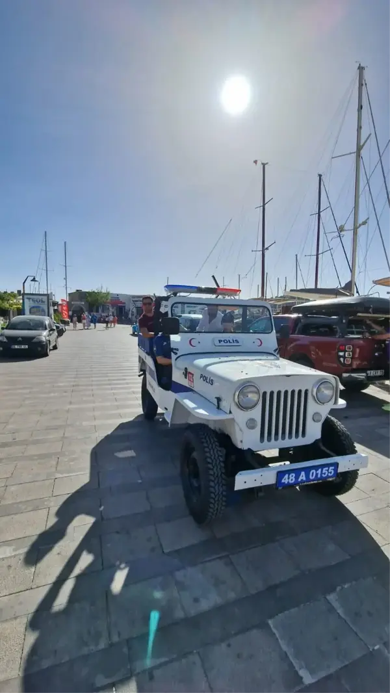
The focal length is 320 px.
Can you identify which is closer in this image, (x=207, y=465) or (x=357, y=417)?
(x=207, y=465)

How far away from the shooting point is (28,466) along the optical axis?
3.84 metres

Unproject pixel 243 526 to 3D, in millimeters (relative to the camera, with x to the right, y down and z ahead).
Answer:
(419, 1557, 2797)

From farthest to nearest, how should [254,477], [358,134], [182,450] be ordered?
1. [358,134]
2. [182,450]
3. [254,477]

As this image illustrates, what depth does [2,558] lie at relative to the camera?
2.39 m

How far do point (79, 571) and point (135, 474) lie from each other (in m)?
1.44

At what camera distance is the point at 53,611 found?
6.42 feet

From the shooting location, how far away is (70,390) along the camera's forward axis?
768 cm

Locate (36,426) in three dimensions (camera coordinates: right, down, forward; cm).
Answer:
(-256, 129, 519)

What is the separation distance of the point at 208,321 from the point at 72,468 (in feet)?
7.97

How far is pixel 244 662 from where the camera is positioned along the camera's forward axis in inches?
66.8

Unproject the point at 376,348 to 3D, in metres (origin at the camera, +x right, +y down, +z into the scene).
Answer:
(3.67, 0.03, 6.55)

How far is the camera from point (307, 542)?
2.61 meters

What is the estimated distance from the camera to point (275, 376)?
2611mm

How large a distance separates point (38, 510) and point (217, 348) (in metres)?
2.50

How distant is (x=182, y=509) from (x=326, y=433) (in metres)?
1.57

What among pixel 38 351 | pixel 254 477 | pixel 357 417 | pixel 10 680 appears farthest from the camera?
pixel 38 351

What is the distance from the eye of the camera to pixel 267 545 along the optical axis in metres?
2.57

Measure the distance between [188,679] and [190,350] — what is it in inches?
110

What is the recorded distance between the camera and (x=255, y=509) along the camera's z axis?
10.00ft

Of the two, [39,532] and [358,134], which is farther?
[358,134]

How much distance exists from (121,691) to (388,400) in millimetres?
7235

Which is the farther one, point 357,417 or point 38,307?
point 38,307
